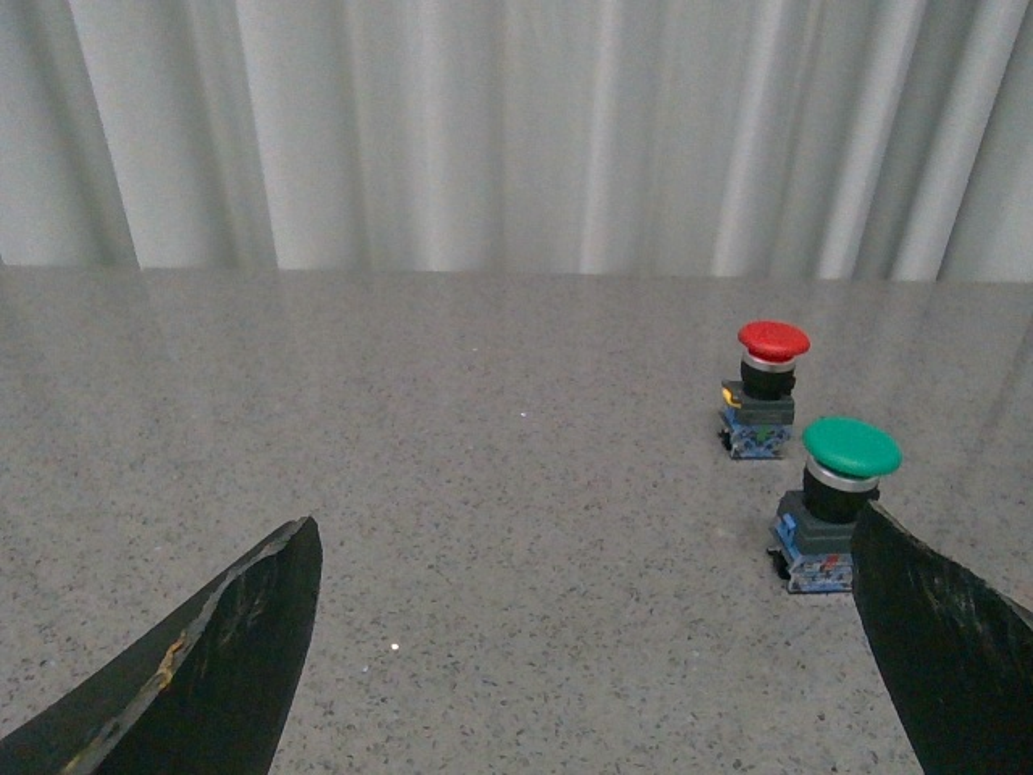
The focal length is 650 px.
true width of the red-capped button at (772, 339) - 4 cm
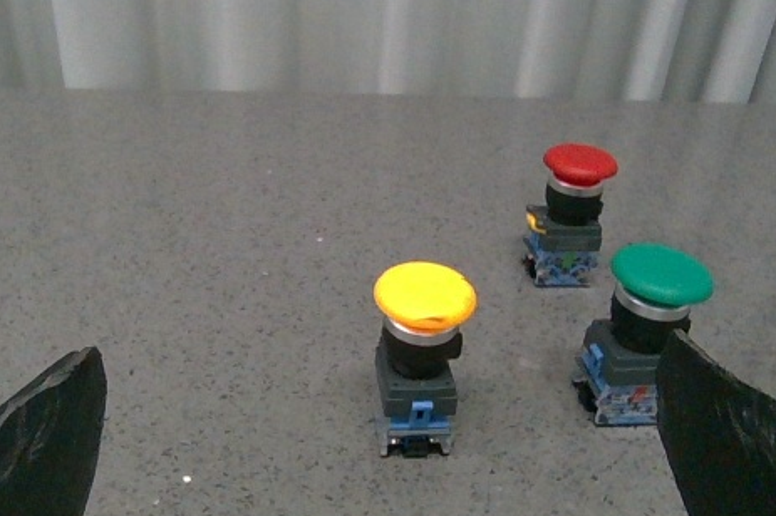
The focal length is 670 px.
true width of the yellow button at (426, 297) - 4 cm
